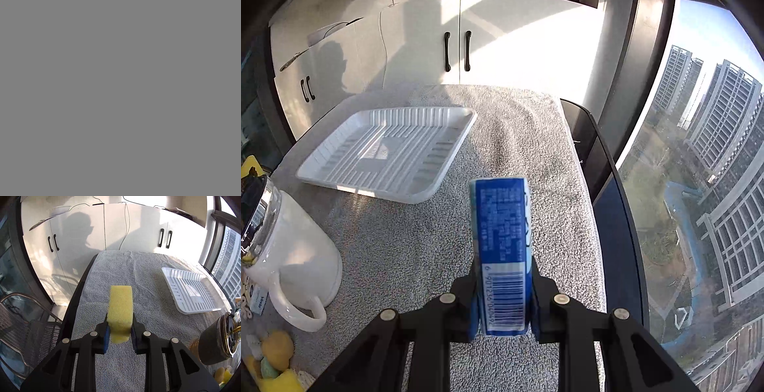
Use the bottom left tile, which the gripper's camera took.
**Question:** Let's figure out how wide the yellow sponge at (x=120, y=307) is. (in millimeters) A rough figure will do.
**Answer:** around 27mm

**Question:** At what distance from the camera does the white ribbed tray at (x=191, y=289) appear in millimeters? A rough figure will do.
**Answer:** around 269mm

